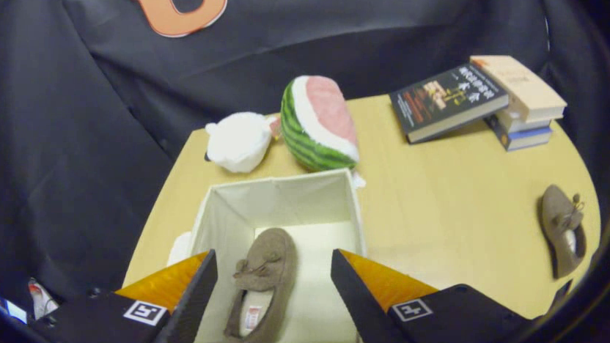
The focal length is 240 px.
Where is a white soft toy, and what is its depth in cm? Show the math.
Location: (238, 140)
Opposite edges: (209, 137), (268, 146)
Apparent size = sqrt((268 - 209)^2 + (146 - 137)^2) = 60 px
Physical size ≈ 13.5 cm
Distance from the camera = focal length * physical size / apparent size = 240 * 13.5 / 60 = 54.0 cm
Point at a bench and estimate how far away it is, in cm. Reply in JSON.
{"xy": [449, 214], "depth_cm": 31.2}
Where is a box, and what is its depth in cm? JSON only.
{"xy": [225, 211], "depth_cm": 30.9}
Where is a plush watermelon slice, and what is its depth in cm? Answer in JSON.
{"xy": [317, 122], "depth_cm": 41.5}
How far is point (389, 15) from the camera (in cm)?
53.5
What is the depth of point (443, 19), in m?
0.49
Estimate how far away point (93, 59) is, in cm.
62.5
